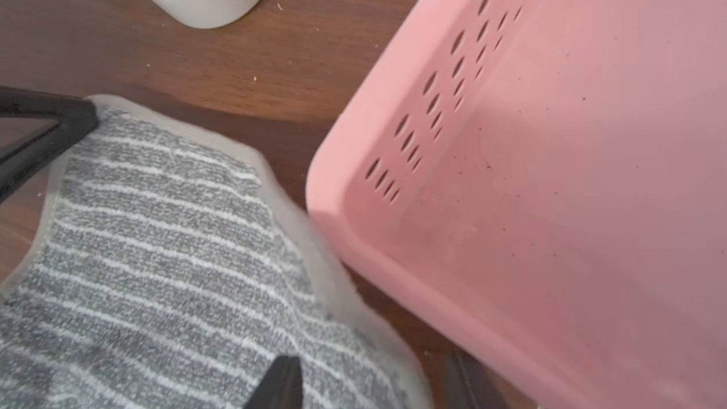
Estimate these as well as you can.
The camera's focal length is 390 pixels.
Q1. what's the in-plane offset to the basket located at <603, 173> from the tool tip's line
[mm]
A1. 110 mm right and 3 mm up

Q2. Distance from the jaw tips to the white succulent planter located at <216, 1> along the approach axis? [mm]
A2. 156 mm

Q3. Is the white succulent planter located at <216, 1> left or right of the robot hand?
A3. left

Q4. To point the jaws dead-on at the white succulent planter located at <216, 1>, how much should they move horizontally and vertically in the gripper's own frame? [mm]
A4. 76 mm left and 63 mm up

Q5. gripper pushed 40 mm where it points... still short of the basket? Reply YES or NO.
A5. YES

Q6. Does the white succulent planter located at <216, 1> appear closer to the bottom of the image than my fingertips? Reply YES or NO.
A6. NO

